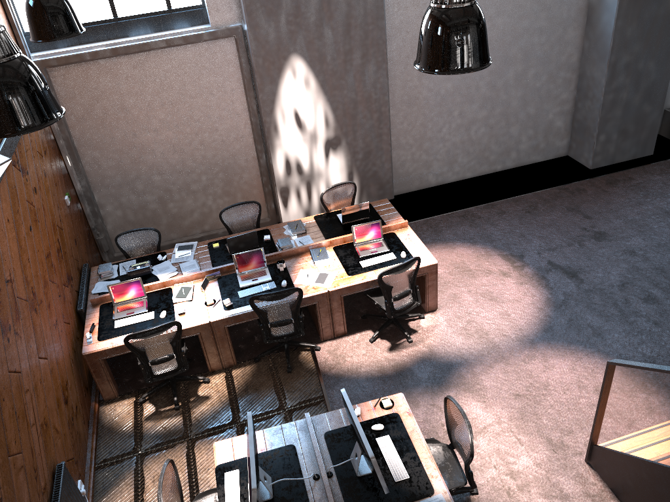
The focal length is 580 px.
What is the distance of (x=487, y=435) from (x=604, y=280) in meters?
3.01

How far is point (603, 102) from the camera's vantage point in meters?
9.34

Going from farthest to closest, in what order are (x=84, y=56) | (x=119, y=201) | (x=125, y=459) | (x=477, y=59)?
(x=119, y=201) → (x=84, y=56) → (x=125, y=459) → (x=477, y=59)

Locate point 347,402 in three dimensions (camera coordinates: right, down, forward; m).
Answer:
(0.10, 1.19, 4.54)

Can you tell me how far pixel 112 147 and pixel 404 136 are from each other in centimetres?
443

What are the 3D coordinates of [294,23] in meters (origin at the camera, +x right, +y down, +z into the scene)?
(-0.53, -3.01, 7.66)

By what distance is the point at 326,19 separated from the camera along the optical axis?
775cm

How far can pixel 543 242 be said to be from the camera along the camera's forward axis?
831 centimetres

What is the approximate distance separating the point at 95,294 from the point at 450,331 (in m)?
4.32

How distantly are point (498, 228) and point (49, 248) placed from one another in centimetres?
608

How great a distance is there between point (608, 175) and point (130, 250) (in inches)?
302

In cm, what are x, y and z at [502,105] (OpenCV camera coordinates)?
(276, -241, 959)

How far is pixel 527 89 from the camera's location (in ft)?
31.4

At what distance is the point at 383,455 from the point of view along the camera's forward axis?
4760mm

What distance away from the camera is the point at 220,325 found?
6.49m

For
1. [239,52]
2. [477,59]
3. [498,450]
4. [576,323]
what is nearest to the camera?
[477,59]

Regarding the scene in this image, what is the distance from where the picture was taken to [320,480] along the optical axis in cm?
463

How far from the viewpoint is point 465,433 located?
15.2 feet

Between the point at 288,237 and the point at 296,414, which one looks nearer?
the point at 296,414

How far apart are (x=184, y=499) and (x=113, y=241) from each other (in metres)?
4.67

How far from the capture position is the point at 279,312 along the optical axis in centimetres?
639

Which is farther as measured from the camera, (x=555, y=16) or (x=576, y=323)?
(x=555, y=16)
